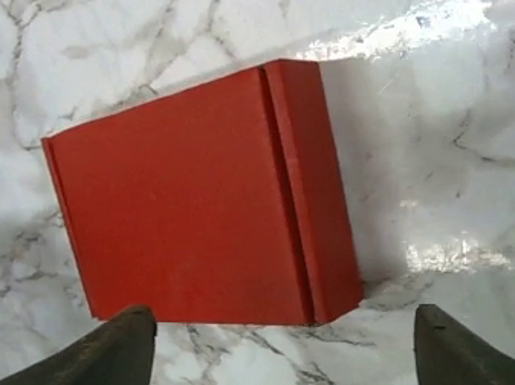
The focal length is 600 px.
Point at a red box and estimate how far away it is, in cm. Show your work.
Position in the image: (202, 202)
Edge pixels: (178, 94), (225, 321)
Size in pixels = sqrt((225 - 178)^2 + (321 - 94)^2) = 232 px
Physical size: about 7.8 cm
Depth = focal length * physical size / size in pixels = 600 * 7.8 / 232 = 20.2 cm
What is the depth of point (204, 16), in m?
0.214
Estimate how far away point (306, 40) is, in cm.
19.2
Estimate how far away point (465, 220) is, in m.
0.178
